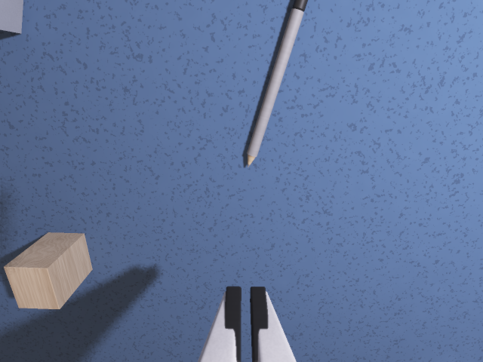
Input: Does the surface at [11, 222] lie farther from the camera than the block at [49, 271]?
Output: Yep.
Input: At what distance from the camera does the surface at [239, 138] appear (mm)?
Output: Somewhere near 196 mm.
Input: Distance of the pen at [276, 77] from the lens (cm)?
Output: That's 17.4 cm.
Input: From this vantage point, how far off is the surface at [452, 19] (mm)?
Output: 166 mm or so.
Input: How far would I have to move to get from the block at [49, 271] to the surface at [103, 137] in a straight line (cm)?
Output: ~10.1 cm
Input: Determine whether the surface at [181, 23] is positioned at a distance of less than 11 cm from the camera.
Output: Nope.
